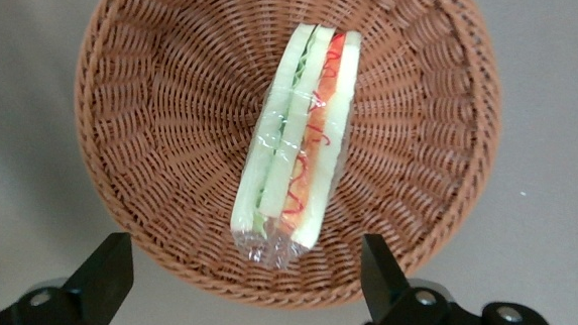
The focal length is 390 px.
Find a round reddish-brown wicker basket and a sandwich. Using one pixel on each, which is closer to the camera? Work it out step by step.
Round reddish-brown wicker basket: at (154, 78), depth: about 31.6 cm
Sandwich: at (299, 141), depth: about 22.8 cm
Depths: 22.8 < 31.6
Closer: sandwich
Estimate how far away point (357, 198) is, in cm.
32.1
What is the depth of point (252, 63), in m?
0.30
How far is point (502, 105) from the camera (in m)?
0.31
